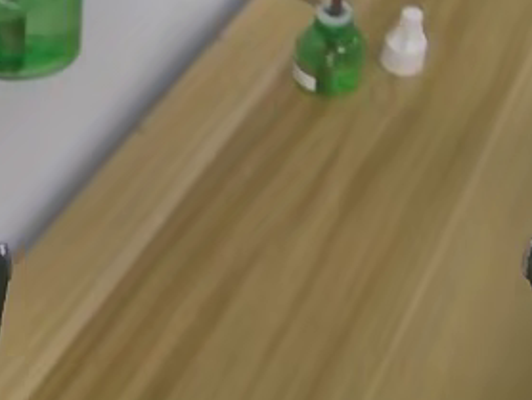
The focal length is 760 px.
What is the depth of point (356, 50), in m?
0.451
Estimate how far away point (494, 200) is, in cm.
42.0
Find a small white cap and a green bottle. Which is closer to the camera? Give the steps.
Small white cap: at (406, 44), depth ~ 46.6 cm
Green bottle: at (10, 22), depth ~ 19.5 cm
Compare the depths: 19.5 < 46.6
Closer: green bottle
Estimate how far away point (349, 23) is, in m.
0.438
